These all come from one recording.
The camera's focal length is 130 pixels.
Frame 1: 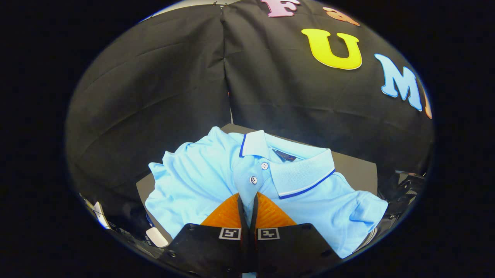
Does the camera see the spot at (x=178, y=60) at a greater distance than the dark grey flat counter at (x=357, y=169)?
yep

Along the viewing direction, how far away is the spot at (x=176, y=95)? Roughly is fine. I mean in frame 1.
521 mm

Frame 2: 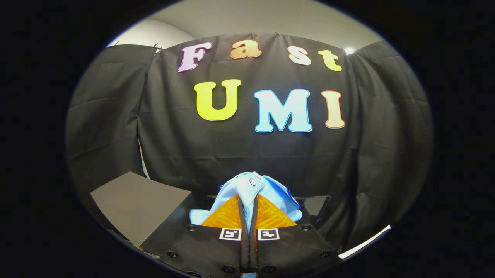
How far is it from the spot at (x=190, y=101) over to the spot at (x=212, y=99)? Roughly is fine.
158 mm

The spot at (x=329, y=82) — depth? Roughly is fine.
640 mm

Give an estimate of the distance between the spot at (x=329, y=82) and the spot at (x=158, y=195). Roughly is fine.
1120 mm

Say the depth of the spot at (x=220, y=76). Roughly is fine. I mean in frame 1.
611 mm

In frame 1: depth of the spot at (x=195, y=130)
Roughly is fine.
678 mm

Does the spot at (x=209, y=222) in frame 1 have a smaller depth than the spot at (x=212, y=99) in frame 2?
yep

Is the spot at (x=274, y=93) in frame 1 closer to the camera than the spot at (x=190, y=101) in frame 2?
yep

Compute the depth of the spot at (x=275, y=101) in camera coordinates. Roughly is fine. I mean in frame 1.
674 mm

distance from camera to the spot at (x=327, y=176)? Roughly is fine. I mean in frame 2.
763 mm

